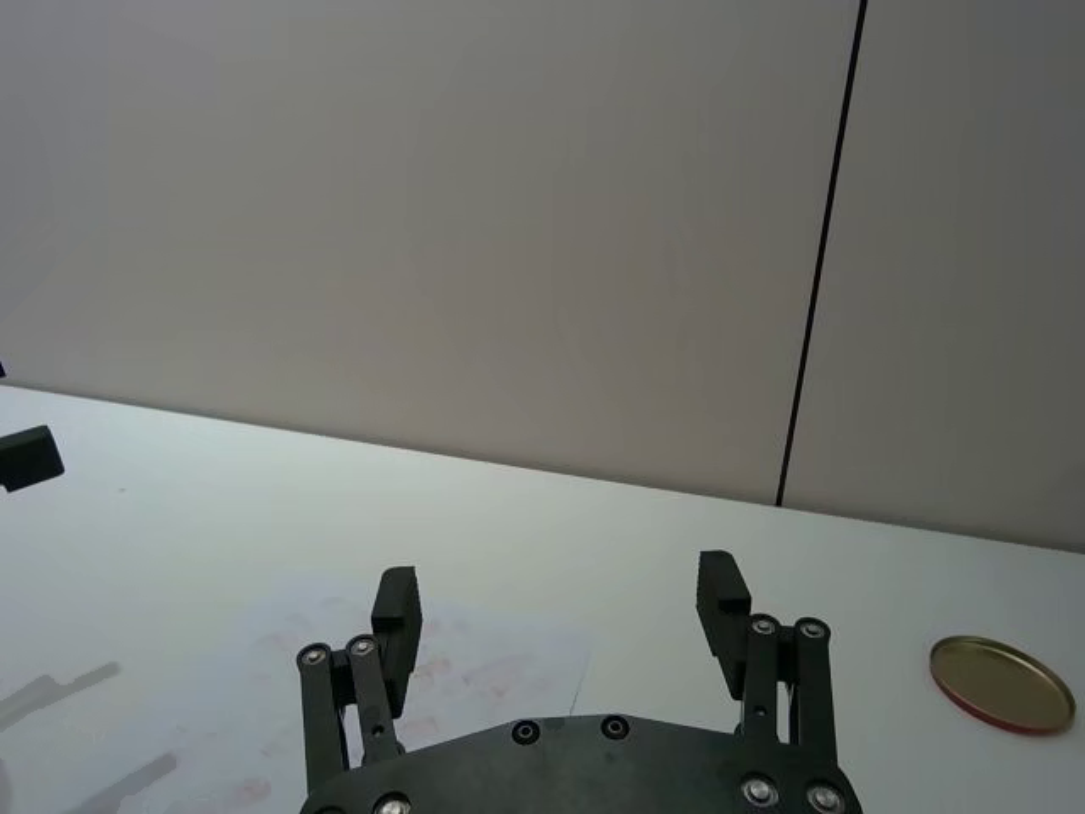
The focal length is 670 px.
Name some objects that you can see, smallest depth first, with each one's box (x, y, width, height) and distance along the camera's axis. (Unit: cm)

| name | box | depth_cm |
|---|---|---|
| white paper sheet | [56, 580, 532, 234] | 32.5 |
| gold jar lid | [931, 636, 144, 98] | 37.2 |

